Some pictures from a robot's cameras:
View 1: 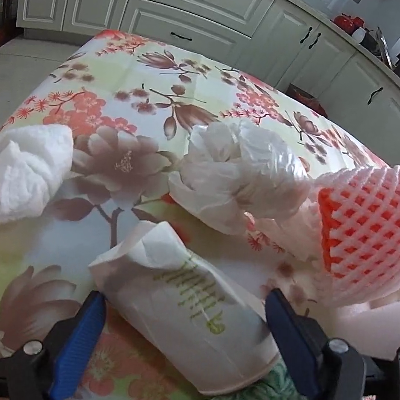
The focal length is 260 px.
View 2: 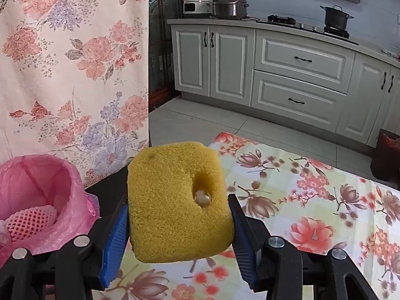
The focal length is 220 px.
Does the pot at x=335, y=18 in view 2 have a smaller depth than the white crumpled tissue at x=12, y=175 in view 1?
No.
